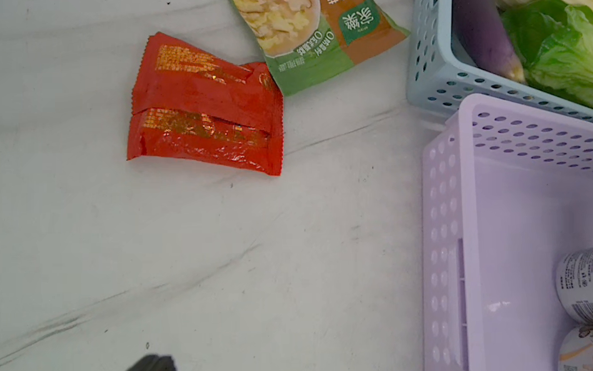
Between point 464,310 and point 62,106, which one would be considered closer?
point 464,310

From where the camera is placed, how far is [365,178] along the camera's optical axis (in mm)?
326

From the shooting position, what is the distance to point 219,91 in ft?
0.946

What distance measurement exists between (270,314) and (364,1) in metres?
0.244

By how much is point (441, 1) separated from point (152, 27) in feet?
0.687

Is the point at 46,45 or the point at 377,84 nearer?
the point at 46,45

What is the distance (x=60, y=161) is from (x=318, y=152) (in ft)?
0.541

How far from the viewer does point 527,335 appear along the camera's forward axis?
0.332 meters

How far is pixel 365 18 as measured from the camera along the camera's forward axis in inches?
13.47

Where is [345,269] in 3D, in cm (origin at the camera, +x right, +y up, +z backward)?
(3.8, -5.4, -30.8)

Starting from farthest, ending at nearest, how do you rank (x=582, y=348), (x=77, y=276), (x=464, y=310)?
(x=582, y=348)
(x=77, y=276)
(x=464, y=310)

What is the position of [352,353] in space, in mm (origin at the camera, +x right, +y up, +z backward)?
(41, -104, -298)

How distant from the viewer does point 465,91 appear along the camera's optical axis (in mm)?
304

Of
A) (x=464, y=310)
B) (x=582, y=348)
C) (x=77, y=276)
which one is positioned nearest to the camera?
(x=464, y=310)

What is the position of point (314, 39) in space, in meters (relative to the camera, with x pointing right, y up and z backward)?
(0.016, 0.110, -0.327)

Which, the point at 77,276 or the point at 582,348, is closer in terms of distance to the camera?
the point at 77,276

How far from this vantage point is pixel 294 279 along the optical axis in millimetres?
299

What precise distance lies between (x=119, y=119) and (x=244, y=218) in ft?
0.334

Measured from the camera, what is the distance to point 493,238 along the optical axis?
342 mm

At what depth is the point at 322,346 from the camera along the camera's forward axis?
0.967 feet

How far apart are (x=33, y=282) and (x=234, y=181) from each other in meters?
0.120

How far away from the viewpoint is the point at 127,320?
10.70 inches

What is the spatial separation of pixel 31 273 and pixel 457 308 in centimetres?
24.2
